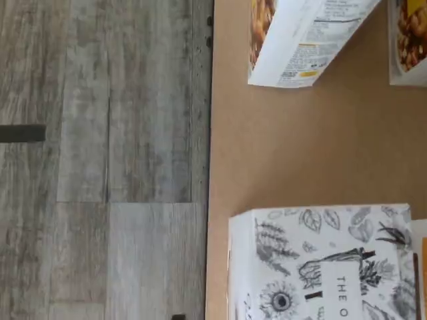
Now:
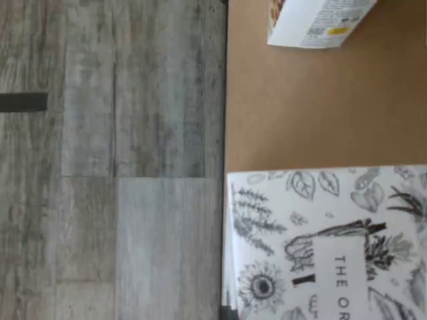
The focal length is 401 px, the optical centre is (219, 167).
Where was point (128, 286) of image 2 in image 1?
[118, 306]
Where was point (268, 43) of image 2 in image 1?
[248, 83]
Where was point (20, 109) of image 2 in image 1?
[19, 139]
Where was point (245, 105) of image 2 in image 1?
[227, 137]
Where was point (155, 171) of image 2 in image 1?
[145, 197]
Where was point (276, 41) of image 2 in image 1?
[255, 82]
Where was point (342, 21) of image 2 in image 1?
[311, 66]
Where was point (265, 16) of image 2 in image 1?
[245, 60]
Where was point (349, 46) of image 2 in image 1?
[320, 86]
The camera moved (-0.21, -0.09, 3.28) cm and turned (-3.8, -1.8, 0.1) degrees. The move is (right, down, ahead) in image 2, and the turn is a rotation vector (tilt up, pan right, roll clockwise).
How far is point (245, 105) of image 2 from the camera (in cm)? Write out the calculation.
Same point in image 1: (227, 137)
Lens distortion: small
With the camera's turn undone = (227, 137) rotated by (3.8, 1.8, -0.1) degrees = (240, 110)
Shift in x = 240 − 245 = -5 px, too small to triangulate
Depth by eye ≈ 31.9 cm
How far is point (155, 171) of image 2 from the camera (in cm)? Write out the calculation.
Same point in image 1: (145, 197)
Lens distortion: small
With the camera's turn undone = (145, 197) rotated by (3.8, 1.8, -0.1) degrees = (158, 170)
Shift in x = 158 − 155 = 3 px, too small to triangulate
Depth by eye ≈ 38.5 cm
